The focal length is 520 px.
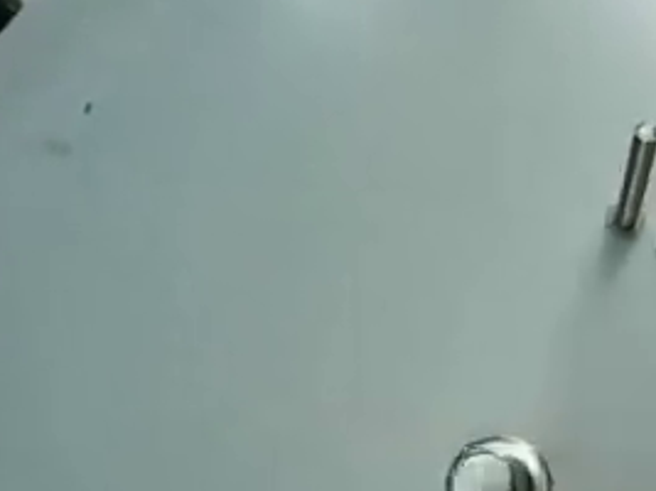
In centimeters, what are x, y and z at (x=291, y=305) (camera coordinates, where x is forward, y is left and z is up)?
(23.5, 1.7, -2.6)

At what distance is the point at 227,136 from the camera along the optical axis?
0.308 metres

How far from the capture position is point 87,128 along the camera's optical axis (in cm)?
39.4

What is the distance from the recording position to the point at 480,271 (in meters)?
0.207

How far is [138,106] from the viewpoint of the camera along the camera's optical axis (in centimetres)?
37.1

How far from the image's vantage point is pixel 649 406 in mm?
156

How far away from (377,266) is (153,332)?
12.5 cm

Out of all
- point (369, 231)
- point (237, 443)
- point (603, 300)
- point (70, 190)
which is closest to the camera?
point (603, 300)

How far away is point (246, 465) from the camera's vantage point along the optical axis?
20.9cm

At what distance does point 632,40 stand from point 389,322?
0.203m

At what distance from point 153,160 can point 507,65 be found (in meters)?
0.224

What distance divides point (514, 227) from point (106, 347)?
224 millimetres

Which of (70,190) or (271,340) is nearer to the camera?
(271,340)

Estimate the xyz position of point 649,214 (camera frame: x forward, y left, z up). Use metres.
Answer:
(0.189, -0.133, 0.016)

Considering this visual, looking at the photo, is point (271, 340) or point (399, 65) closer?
point (271, 340)

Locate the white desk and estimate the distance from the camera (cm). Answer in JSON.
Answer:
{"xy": [291, 146], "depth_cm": 28.2}

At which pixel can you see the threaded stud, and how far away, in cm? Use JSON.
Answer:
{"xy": [637, 177], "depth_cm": 15.8}

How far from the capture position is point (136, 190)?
0.322m

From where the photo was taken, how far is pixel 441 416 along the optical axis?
18.7 cm
